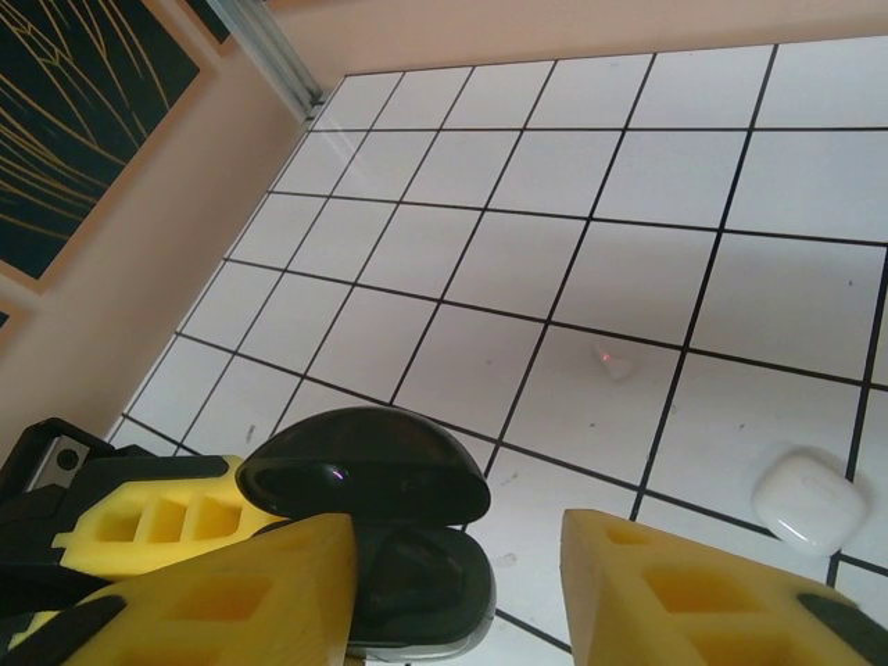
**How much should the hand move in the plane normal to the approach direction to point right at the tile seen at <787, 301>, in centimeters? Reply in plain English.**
You'd move 22.1 cm right and 6.4 cm down.

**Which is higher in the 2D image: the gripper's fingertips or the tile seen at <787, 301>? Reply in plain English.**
In the 2D image, the tile seen at <787, 301> appears higher than the gripper's fingertips.

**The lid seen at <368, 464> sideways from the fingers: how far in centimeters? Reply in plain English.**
About 1.5 cm left.

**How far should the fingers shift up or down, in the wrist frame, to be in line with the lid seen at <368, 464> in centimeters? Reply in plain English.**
You need 1.1 cm up.

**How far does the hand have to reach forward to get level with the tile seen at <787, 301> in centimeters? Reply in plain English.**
About 26.0 cm, forward only.

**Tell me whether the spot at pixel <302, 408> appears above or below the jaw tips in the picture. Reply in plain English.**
The spot at pixel <302, 408> appears above the jaw tips in the picture.

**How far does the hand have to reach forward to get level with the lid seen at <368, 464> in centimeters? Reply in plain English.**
Close to 0.6 cm.

